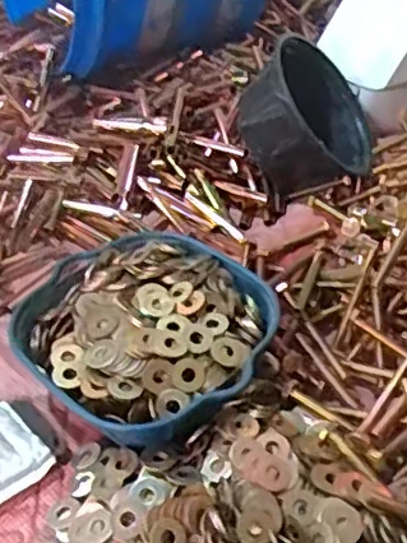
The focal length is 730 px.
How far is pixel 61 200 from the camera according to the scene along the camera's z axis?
76.9 centimetres

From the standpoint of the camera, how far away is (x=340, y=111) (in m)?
0.81

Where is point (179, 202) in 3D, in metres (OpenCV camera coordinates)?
(-0.026, -0.076, 0.793)

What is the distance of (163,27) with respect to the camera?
0.88 metres

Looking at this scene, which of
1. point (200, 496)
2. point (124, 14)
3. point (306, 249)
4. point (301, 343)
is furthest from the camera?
point (124, 14)

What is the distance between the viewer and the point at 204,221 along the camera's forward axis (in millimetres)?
788

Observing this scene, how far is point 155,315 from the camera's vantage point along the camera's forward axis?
0.57 metres

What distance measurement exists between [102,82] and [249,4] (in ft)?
0.75

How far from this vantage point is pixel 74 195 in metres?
0.78

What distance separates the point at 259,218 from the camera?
0.77 m

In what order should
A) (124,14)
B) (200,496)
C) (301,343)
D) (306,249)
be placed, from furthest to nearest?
1. (124,14)
2. (306,249)
3. (301,343)
4. (200,496)

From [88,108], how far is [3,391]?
1.295 ft

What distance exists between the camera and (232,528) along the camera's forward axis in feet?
1.54

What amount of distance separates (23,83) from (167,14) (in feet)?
0.62

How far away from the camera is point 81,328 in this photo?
568 millimetres

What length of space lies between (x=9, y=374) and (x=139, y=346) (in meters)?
0.15

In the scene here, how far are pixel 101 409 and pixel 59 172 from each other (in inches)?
13.90

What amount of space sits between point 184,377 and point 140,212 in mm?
286

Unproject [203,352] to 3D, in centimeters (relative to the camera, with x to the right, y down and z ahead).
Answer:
(0.0, 6.1, 54.2)

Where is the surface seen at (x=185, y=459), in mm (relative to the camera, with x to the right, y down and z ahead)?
(-13, 134, 517)

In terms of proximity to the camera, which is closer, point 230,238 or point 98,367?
point 98,367

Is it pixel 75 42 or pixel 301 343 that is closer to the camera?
pixel 301 343
